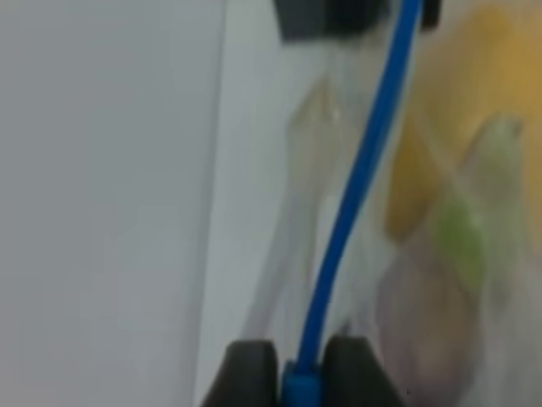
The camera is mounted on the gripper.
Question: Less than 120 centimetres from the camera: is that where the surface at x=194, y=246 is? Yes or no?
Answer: Yes

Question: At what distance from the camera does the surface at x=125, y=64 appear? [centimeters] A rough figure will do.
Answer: Roughly 54 centimetres

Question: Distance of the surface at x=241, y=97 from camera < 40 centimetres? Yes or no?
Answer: No

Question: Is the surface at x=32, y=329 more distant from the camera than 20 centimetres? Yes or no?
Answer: Yes

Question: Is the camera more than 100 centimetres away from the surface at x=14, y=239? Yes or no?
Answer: No

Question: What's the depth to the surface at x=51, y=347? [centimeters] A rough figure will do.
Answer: Roughly 49 centimetres

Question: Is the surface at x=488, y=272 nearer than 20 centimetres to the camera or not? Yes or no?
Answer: No

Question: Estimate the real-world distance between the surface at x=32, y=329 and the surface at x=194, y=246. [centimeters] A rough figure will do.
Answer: Roughly 11 centimetres

